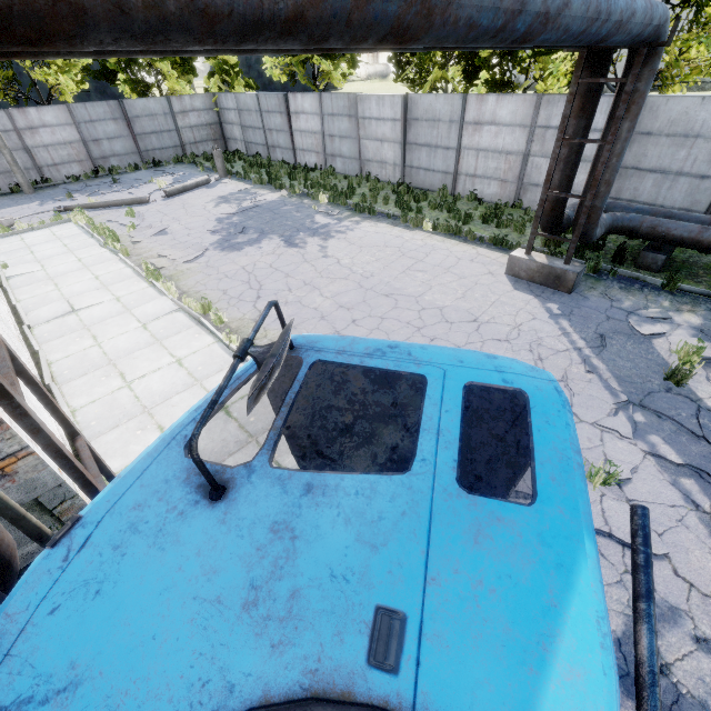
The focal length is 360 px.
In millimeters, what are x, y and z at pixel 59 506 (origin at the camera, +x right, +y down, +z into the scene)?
(-3699, 1881, 4441)

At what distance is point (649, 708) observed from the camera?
2.04 meters

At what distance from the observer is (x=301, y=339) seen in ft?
7.79

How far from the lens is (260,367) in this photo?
167 centimetres

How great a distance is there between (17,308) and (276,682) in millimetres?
12090

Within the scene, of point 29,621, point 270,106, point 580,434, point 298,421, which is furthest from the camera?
point 270,106

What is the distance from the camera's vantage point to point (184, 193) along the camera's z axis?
18.3 m

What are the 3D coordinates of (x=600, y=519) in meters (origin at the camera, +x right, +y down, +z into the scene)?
(3.15, 2.11, 4.57)

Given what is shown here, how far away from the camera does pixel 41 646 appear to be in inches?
52.8

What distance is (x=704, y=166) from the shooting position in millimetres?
10141

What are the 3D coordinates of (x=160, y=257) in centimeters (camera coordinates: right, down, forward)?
(-657, -331, 1198)

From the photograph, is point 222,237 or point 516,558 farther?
point 222,237

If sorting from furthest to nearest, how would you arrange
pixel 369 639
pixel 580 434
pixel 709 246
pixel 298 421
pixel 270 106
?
1. pixel 270 106
2. pixel 709 246
3. pixel 580 434
4. pixel 298 421
5. pixel 369 639

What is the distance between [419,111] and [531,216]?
7.02m

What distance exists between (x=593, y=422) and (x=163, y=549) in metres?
6.42

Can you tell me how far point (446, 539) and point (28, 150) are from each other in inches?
1150

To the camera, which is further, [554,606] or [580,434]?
[580,434]

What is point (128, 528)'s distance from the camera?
1.60 meters

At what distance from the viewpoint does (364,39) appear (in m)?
2.49

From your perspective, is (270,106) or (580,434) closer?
(580,434)

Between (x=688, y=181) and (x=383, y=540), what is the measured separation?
14554 mm

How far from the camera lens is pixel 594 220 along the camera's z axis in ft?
28.3

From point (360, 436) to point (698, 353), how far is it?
23.7 feet
